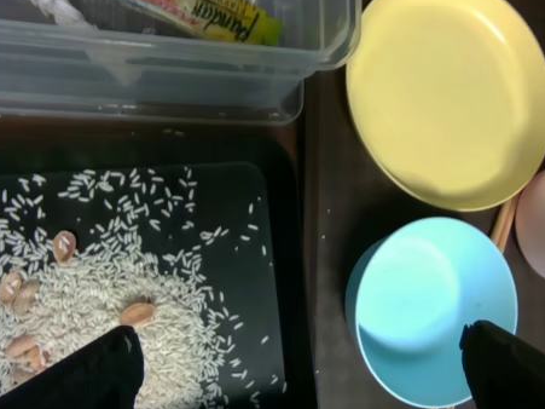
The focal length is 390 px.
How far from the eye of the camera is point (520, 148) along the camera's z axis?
12.14 inches

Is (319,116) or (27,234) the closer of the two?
(27,234)

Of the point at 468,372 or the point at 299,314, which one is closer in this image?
the point at 468,372

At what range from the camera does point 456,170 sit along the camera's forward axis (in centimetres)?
30.4

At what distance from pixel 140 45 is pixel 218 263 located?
0.143 meters

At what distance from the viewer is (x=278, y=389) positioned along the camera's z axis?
0.865 ft

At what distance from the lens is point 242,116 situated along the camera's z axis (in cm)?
26.8

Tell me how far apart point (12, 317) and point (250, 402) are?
0.151 meters

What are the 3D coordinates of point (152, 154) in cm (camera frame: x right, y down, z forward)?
(-7.4, -3.1, 25.1)

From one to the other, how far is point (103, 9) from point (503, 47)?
30.4cm

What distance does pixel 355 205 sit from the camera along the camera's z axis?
28.5 cm

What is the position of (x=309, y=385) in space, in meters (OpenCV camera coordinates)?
(0.024, 0.115, 0.247)

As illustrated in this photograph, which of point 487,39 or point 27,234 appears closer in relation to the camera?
point 27,234

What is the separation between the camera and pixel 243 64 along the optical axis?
188 mm

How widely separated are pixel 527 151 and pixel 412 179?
0.338 feet

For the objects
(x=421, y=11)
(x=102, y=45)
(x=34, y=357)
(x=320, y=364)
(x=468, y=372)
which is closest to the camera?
(x=468, y=372)

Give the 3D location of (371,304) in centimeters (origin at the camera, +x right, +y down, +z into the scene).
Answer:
(7.2, 7.2, 28.0)

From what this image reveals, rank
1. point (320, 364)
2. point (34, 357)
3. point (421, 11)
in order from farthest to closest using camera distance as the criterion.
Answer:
1. point (421, 11)
2. point (320, 364)
3. point (34, 357)

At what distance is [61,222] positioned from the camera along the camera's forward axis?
0.242 metres

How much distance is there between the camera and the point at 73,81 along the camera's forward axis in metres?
0.233

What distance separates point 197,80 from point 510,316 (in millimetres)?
250

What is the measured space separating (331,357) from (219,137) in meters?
0.169

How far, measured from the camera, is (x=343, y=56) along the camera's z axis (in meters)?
0.179
